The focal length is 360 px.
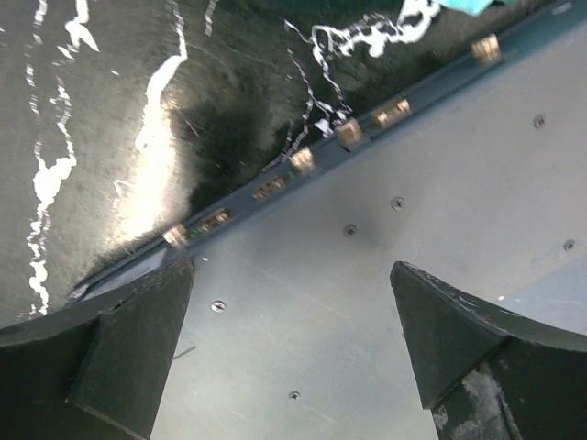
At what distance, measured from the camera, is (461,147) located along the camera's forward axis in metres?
0.150

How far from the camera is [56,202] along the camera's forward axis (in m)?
0.179

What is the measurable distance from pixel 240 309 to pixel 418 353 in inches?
3.27

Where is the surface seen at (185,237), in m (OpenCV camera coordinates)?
(-0.053, 0.007, 0.173)

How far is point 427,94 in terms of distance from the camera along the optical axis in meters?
0.158

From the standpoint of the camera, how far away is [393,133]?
0.146 metres

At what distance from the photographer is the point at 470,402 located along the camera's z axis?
88 mm

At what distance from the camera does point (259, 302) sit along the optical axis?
0.168m

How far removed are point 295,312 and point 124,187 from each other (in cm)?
10.6

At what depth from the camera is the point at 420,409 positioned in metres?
0.206

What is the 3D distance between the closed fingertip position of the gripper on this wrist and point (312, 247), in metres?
0.017

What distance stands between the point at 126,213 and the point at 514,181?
0.619 ft

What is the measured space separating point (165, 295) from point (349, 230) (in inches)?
3.16

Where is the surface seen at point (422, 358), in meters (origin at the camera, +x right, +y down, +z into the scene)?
(0.042, 0.045, 0.118)

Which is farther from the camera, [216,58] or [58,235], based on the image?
[58,235]

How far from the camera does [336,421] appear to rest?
7.93 inches

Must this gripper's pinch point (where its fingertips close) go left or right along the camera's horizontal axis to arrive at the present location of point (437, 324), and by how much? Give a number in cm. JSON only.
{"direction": "right", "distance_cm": 4.5}

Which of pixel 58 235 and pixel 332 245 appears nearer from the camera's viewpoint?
pixel 332 245

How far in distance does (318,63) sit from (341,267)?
0.319ft

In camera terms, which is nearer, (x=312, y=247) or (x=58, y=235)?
(x=312, y=247)

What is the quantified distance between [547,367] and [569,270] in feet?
0.507

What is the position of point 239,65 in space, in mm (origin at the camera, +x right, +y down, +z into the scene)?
(-26, -74, 166)

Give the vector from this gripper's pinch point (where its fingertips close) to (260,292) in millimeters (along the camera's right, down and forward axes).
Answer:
(-14, 13, 18)

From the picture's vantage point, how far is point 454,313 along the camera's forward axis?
9.6cm

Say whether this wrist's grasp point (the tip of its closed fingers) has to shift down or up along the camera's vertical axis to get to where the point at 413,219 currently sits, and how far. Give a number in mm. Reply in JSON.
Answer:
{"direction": "up", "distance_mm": 21}
